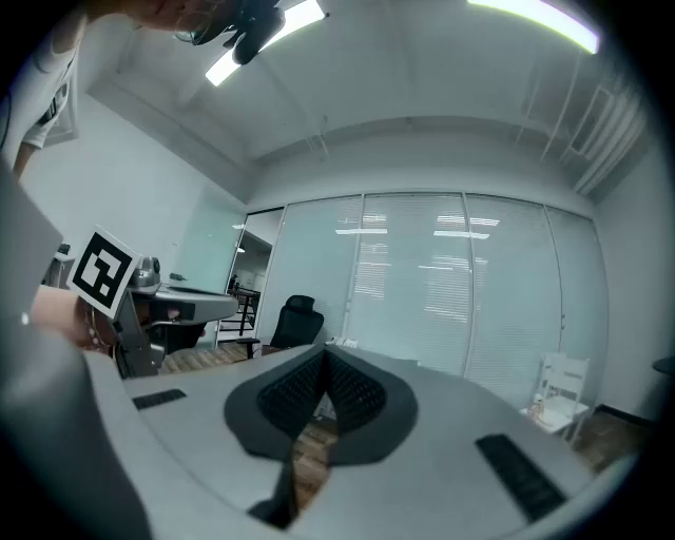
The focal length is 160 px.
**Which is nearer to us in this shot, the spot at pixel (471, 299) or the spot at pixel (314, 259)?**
spot at pixel (471, 299)

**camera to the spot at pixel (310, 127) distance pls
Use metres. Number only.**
1.88

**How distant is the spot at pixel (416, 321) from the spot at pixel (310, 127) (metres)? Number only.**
2.83

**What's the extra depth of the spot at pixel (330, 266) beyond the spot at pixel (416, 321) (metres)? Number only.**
0.44

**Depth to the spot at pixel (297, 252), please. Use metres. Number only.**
1.91

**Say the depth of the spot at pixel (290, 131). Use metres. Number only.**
1.97

